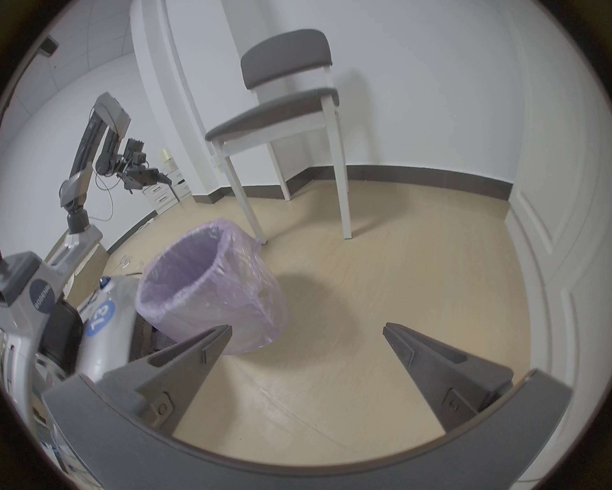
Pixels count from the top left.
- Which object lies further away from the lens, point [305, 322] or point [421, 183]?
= point [421, 183]
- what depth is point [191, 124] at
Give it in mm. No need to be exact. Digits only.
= 972
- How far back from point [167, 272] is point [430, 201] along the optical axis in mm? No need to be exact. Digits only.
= 299
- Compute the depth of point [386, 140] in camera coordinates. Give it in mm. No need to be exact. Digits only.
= 671
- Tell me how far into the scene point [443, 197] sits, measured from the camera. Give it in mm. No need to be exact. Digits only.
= 592
